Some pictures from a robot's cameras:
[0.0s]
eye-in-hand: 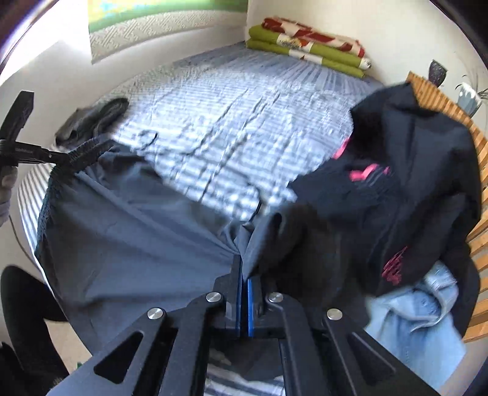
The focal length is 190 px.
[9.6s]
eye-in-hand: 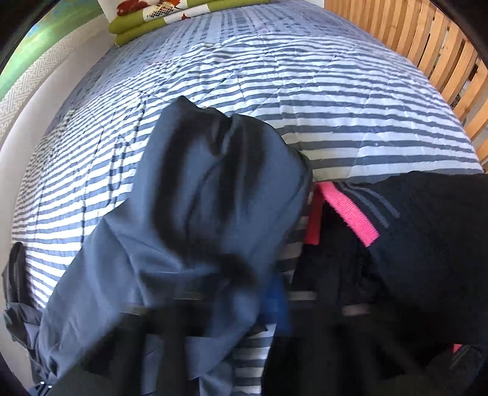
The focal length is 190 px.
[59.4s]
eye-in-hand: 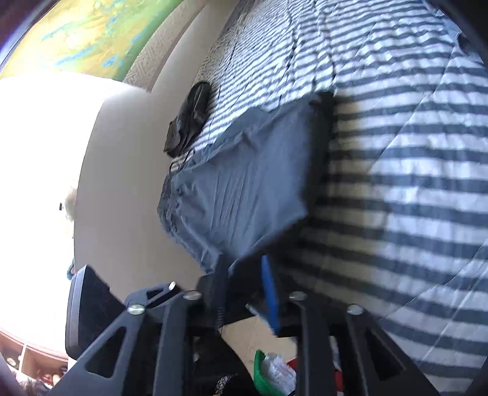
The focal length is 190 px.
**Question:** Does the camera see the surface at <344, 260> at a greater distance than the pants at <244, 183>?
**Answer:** Nope

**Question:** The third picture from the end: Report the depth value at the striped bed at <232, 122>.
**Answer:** The camera is 40.7 centimeters from the striped bed at <232, 122>.

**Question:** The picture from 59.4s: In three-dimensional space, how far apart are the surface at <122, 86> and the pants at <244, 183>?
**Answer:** About 86.2 centimeters apart.

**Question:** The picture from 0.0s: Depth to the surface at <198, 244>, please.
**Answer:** 19.0 centimeters or so.

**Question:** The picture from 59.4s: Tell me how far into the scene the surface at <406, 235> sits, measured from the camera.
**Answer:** 10.5 centimeters from the camera.

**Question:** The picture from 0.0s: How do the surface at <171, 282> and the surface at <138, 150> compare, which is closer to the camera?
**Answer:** The surface at <171, 282> is nearer.

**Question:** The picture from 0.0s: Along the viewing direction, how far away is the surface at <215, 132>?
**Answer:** Around 38.3 centimeters.

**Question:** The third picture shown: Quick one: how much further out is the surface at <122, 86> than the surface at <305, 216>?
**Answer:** Around 46.7 centimeters deeper.

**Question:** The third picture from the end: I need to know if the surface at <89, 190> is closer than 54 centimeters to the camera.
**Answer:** Yep

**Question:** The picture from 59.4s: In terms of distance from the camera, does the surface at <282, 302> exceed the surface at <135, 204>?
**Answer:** Nope

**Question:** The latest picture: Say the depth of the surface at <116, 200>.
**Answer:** 71.2 centimeters, roughly.

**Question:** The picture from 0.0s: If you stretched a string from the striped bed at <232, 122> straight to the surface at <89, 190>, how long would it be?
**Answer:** That's roughly 33.3 centimeters.

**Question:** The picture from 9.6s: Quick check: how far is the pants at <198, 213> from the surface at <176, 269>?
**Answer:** About 3.6 centimeters.

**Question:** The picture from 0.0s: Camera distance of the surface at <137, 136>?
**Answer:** 38.5 centimeters from the camera.

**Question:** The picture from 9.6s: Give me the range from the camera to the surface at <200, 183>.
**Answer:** It's 10.0 centimeters away.

